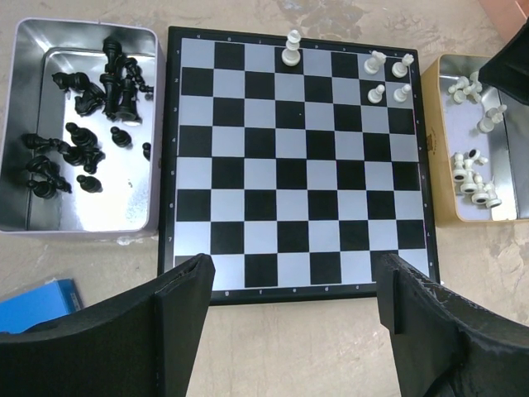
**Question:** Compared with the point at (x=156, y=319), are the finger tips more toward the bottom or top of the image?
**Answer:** Top

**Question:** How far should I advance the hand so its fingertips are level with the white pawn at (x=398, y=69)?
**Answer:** 30.3 cm

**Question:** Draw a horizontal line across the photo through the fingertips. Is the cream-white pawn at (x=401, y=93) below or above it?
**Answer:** Above

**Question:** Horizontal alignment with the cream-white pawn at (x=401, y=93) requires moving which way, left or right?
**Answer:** Right

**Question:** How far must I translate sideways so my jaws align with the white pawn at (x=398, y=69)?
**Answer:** Right by 10.1 cm

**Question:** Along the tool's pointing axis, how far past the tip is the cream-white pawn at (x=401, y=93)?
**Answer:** 27.8 cm

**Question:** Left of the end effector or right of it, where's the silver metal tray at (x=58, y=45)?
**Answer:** Left

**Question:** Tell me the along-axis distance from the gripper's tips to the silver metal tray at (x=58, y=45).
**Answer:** 26.2 cm

